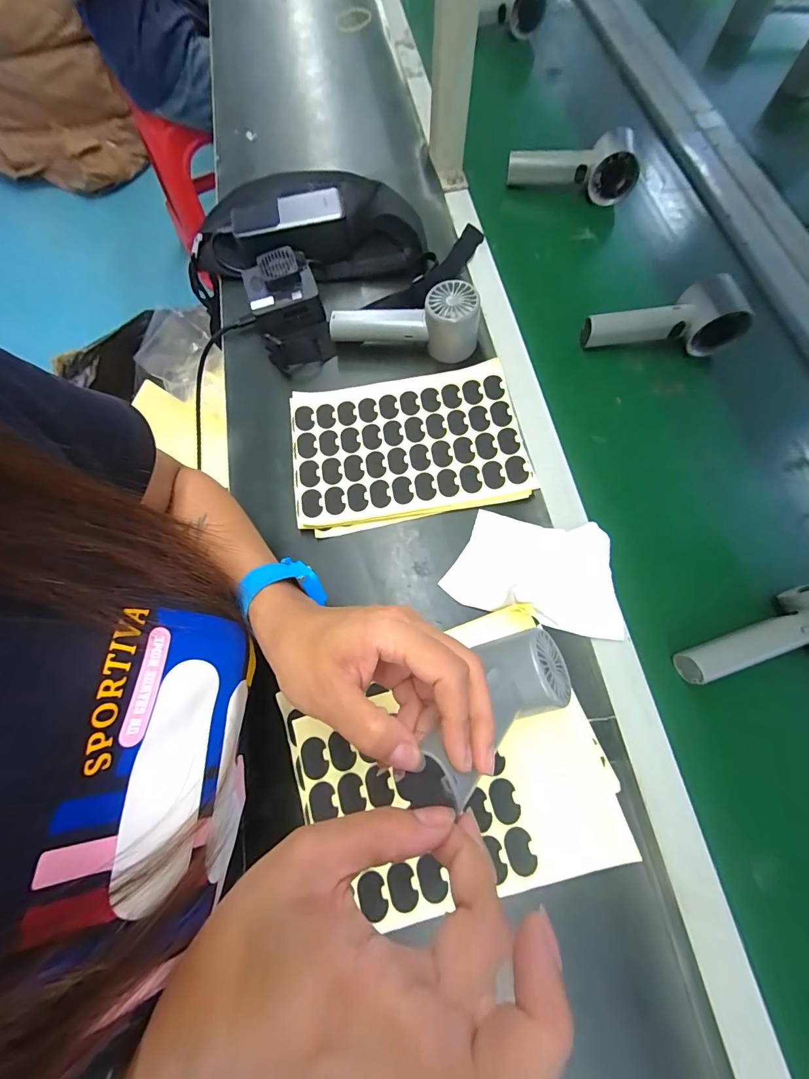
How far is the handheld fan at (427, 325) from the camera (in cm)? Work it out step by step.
Endpoints: (329, 322), (480, 322)
Physical span ≈ 16.2 cm
Span in pixels = 480 − 329 = 151 px
Focal length ≈ 400 px
Depth = focal length × physical span / span in pixels = 400 × 16.2 / 151 = 42.9 cm
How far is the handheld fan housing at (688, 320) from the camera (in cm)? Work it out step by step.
Endpoints: (582, 347), (744, 295)
Physical span ≈ 17.8 cm
Span in pixels = √((744 − 582)² + (347 − 295)²) = 170 px
Depth = focal length × physical span / span in pixels = 400 × 17.8 / 170 = 41.9 cm
